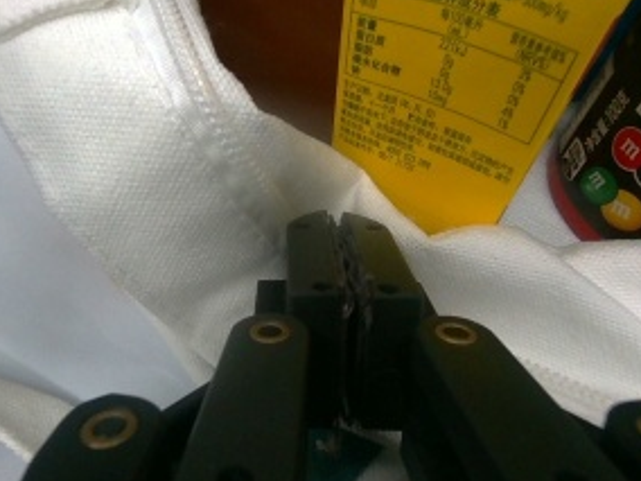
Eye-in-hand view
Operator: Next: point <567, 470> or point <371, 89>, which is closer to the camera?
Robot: point <567, 470>
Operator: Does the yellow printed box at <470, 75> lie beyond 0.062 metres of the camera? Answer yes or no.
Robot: Yes.
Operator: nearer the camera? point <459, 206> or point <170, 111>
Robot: point <170, 111>
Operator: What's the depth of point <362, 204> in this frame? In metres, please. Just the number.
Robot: 0.102
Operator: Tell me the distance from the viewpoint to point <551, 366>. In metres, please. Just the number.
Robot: 0.091
